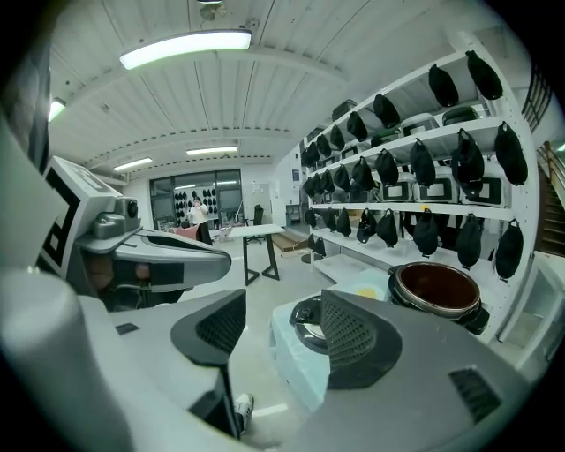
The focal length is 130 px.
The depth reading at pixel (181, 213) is 4.24 metres.
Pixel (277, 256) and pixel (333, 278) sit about 1.45 metres from each other.
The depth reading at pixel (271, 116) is 2.29 metres.
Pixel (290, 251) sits 3.01 metres from the camera.
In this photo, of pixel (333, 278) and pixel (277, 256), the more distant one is pixel (277, 256).
